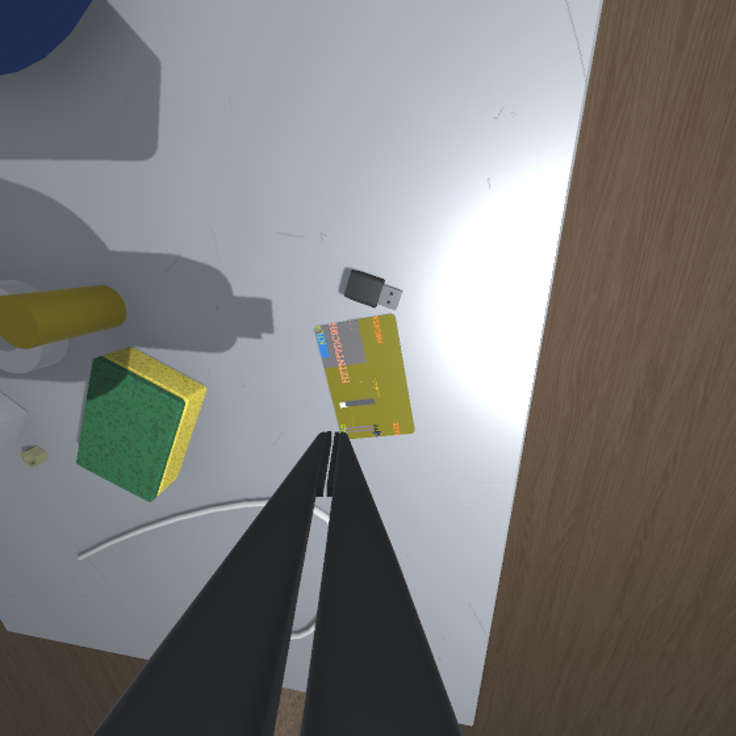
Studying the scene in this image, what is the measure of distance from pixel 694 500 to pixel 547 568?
0.58 m

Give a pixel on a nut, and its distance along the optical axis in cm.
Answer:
(34,456), 28.6 cm

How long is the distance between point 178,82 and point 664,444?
4.851 feet

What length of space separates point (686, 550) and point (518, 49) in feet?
5.71

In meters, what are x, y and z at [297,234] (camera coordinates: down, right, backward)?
(-0.080, -0.042, -0.194)

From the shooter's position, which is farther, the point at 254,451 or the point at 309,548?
the point at 309,548

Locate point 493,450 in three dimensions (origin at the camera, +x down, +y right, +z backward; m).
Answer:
(0.057, 0.087, -0.222)

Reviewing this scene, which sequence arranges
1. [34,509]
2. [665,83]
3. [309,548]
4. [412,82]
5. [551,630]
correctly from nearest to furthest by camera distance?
[412,82] < [309,548] < [34,509] < [665,83] < [551,630]

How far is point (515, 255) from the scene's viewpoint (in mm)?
179

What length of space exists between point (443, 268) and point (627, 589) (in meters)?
1.78

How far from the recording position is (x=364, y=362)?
0.702 ft

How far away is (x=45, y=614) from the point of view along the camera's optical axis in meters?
0.39

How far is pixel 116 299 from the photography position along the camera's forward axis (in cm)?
22.3

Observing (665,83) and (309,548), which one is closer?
(309,548)

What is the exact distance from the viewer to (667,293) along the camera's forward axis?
36.51 inches

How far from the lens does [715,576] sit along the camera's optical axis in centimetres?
121.7

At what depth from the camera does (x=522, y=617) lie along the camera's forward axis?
1443 millimetres

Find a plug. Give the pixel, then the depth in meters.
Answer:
[371,291], 0.189 meters

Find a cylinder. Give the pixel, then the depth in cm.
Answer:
(58, 314), 18.7 cm

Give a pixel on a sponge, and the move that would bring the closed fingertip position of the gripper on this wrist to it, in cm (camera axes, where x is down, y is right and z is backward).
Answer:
(137,422), offset (1.3, -14.8, -10.6)

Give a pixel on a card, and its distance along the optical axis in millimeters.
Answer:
(367, 376), 217 millimeters

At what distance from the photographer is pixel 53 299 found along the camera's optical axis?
0.19 metres
